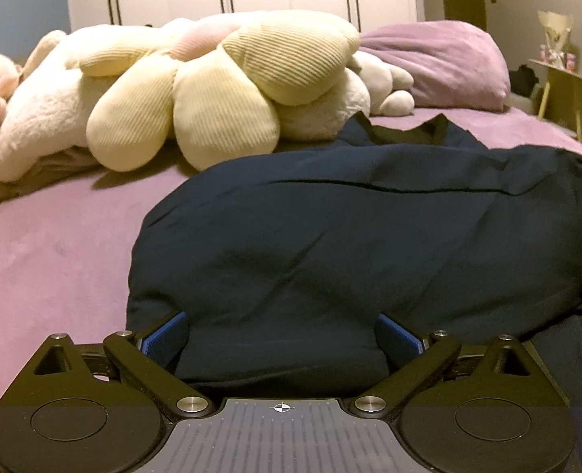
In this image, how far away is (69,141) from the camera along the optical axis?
18.51 inches

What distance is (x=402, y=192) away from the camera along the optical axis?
7.60 inches

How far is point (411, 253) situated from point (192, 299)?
121mm

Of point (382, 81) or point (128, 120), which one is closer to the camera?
point (128, 120)

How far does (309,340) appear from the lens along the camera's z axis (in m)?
0.137

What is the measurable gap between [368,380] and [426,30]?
2.740 ft

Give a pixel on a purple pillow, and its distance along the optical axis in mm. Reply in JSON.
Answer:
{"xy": [437, 66], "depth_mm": 567}

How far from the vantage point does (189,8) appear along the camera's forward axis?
1.490m

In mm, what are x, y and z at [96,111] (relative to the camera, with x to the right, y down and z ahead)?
(-315, -208, 386)

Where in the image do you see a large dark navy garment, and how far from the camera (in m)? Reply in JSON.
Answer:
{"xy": [320, 227], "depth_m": 0.172}

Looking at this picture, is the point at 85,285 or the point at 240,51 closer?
the point at 85,285

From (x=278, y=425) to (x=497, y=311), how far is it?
14.2 cm

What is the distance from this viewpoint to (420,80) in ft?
1.897

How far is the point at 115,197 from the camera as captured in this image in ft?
1.259

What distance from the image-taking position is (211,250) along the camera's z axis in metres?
0.166

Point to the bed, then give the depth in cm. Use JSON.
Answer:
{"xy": [38, 259], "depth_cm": 27.1}

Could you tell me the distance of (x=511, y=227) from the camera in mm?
165

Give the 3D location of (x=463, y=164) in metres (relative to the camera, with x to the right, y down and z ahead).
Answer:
(0.141, -0.059, 0.212)

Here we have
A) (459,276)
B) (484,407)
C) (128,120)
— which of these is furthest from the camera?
(128,120)

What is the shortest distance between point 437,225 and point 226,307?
133 millimetres
